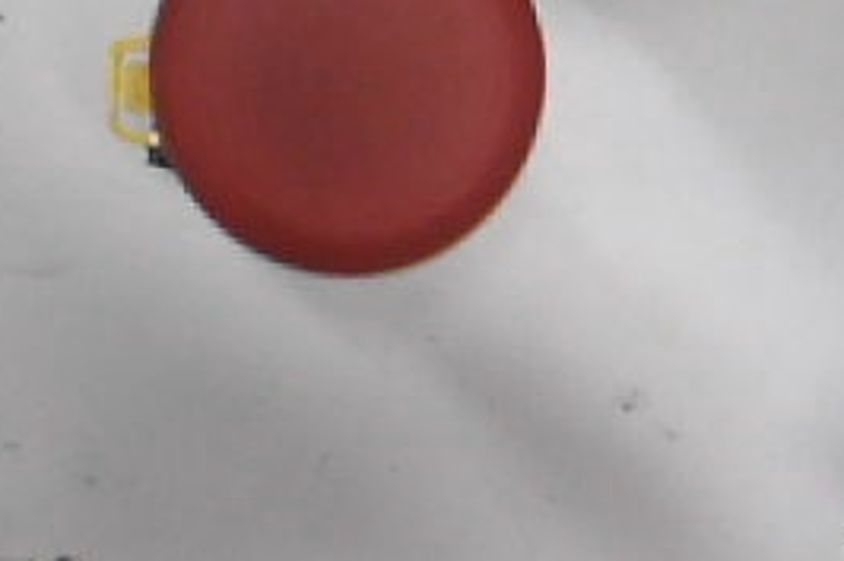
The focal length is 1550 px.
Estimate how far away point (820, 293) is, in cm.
23.3
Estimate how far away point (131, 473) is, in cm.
22.4
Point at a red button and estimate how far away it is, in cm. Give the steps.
Position in the image: (344, 45)
Endpoints: (153, 71), (540, 71)
Size in the image = 540 - 153 = 387 px
Physical size ≈ 3.7 cm
Depth = focal length × physical size / size in the image = 1550 × 3.7 / 387 = 14.8 cm
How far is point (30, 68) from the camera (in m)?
0.22
